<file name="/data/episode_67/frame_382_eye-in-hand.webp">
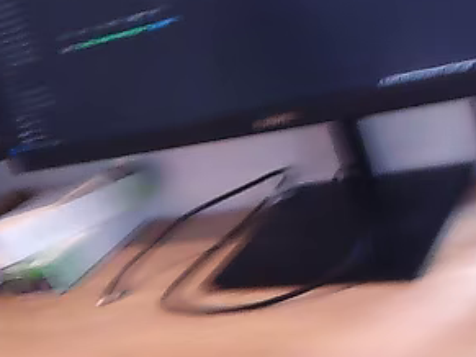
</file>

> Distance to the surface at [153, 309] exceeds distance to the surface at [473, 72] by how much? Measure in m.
0.120
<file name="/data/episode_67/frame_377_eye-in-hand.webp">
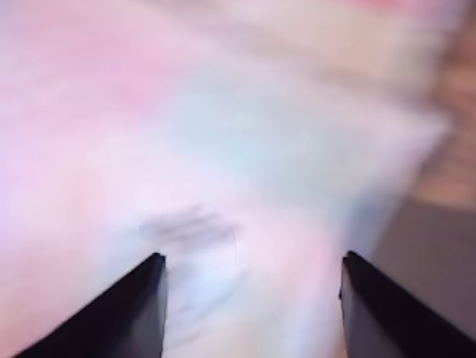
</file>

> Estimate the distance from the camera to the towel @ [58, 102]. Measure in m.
0.229
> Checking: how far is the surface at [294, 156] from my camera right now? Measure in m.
0.194
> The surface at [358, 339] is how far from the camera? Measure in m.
0.118
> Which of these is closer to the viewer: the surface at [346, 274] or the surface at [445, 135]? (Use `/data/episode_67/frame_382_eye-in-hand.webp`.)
surface at [346, 274]
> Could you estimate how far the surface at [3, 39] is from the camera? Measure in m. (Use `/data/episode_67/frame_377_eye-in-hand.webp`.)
0.240
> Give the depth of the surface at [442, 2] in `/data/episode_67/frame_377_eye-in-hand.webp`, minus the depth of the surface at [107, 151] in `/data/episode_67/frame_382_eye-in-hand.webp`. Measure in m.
-0.445
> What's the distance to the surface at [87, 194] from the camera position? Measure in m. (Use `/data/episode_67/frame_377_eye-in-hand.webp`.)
0.223
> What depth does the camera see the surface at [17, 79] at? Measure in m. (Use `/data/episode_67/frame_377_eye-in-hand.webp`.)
0.237
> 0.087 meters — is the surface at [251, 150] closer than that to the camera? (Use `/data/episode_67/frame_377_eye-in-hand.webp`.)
no
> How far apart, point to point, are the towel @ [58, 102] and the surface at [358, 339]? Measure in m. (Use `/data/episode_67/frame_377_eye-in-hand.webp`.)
0.149
